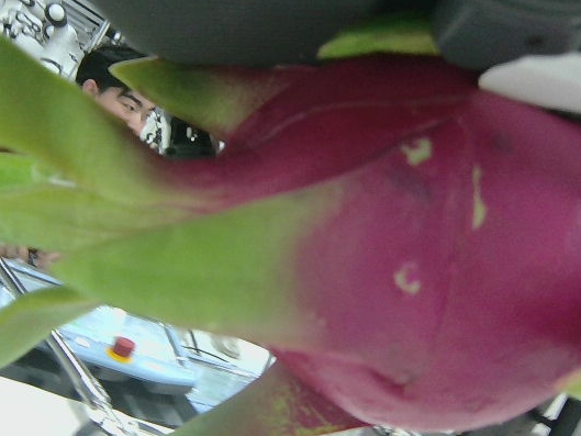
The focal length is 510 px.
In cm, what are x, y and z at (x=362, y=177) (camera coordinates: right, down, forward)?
(1.1, -0.6, 8.0)

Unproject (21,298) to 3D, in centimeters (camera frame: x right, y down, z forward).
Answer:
(-6.5, 1.9, 12.1)

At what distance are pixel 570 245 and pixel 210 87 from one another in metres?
0.066

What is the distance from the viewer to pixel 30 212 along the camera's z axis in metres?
0.098

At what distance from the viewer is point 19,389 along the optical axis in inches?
19.73

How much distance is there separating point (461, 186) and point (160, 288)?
2.08 inches

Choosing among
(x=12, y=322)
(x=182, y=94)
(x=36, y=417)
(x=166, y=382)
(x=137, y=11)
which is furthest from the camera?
(x=166, y=382)

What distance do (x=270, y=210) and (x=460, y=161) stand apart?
1.20 inches

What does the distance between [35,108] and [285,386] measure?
83mm

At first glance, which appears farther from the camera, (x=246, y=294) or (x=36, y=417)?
(x=36, y=417)

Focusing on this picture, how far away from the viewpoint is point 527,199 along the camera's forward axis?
7.8 cm

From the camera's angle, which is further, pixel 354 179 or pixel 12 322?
pixel 12 322

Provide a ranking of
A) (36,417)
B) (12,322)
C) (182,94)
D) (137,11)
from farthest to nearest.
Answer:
1. (36,417)
2. (12,322)
3. (182,94)
4. (137,11)

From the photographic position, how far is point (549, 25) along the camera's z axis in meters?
0.066

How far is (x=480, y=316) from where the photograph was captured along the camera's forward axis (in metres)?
0.084

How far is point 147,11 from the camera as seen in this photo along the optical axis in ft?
0.247

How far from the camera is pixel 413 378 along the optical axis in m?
0.092

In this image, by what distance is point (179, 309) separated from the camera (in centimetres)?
8.9

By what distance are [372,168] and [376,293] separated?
2.0cm

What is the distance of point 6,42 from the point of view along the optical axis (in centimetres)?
8.6

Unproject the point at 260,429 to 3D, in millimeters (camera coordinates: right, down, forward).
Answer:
(-7, 53, 128)

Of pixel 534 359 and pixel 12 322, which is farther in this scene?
pixel 12 322

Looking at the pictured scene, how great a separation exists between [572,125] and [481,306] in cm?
3.3
